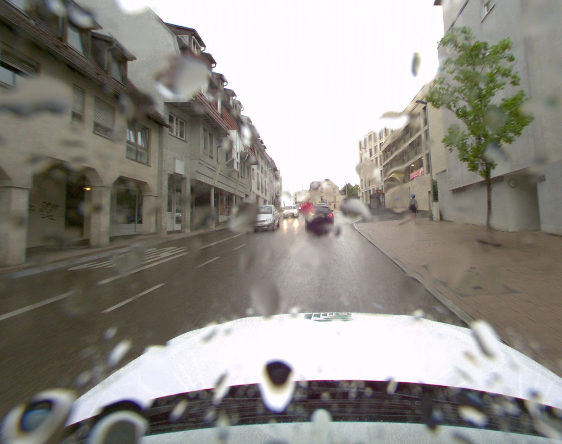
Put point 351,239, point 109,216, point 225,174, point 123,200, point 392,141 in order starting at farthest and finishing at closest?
point 392,141, point 225,174, point 123,200, point 109,216, point 351,239

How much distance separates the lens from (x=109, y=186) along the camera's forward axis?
13.5m

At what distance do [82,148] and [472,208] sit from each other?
1743 centimetres

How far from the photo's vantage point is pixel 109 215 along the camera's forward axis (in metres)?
13.6

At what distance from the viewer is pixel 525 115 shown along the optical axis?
23.3 feet

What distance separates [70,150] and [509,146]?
53.8 ft

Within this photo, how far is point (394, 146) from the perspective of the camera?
150 ft

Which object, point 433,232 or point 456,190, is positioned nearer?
point 433,232

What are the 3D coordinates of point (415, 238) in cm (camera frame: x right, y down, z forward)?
(512, 64, 1054)

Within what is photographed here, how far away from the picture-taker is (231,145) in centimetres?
2426

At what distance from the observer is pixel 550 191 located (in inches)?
340

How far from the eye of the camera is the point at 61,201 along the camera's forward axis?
15.1 meters

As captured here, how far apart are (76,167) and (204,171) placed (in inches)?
350

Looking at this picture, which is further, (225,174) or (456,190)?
(225,174)

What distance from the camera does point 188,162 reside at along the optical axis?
1942 centimetres

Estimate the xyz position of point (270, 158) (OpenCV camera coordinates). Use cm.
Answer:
(-145, -1108, 5184)

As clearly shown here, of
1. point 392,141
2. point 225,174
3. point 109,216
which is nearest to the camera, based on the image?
point 109,216

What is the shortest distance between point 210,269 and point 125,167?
9.45 metres

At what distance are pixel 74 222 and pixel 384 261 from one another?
14.9m

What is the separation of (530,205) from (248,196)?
26.7m

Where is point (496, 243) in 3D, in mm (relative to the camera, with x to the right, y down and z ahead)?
(6555, 652, 8113)

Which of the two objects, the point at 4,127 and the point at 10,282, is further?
the point at 4,127

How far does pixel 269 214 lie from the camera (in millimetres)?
18828
